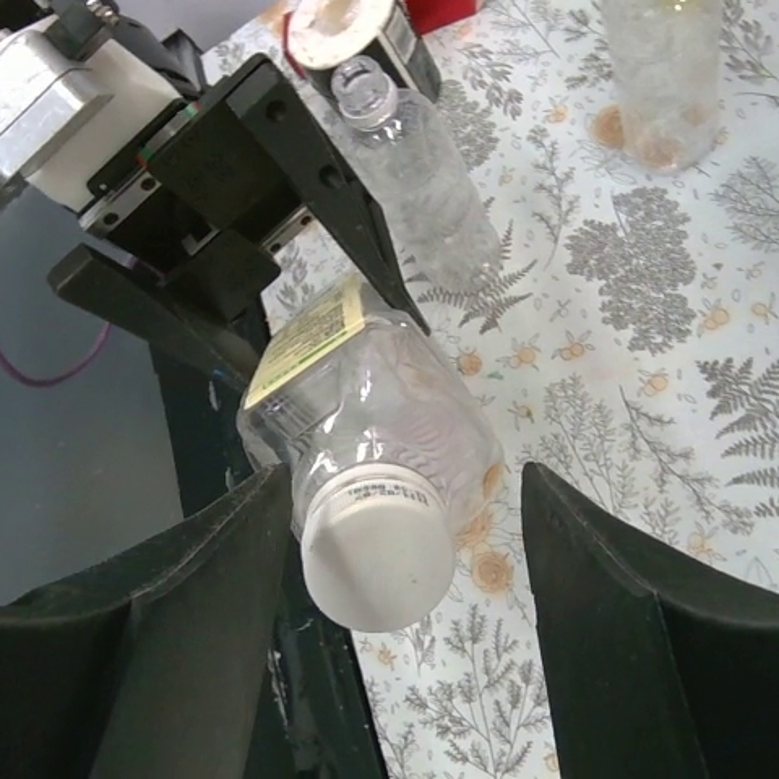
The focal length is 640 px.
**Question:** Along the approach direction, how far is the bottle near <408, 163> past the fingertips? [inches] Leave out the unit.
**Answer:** 10.0

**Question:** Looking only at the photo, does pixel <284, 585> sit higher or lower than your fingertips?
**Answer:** lower

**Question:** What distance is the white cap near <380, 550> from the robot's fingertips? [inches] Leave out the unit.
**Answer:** 0.8

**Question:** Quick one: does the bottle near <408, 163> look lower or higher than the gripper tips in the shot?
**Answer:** higher

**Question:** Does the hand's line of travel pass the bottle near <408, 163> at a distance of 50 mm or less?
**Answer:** no

